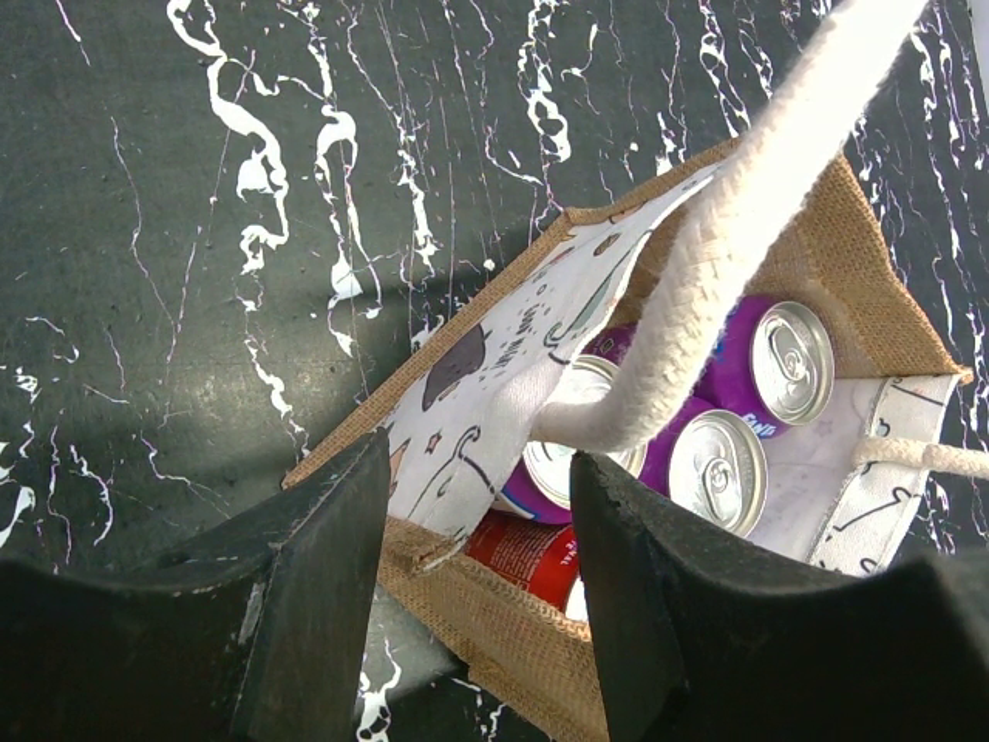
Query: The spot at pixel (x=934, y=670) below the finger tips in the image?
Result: yes
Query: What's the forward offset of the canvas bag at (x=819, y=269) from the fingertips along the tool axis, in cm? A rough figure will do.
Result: approx. 11cm
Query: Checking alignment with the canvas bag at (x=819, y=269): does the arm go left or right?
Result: right
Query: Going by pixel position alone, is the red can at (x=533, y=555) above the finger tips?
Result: no
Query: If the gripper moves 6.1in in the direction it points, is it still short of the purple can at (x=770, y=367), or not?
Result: no
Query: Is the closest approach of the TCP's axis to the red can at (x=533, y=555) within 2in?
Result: no
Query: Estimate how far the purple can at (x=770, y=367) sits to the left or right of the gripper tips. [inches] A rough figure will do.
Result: right 5in
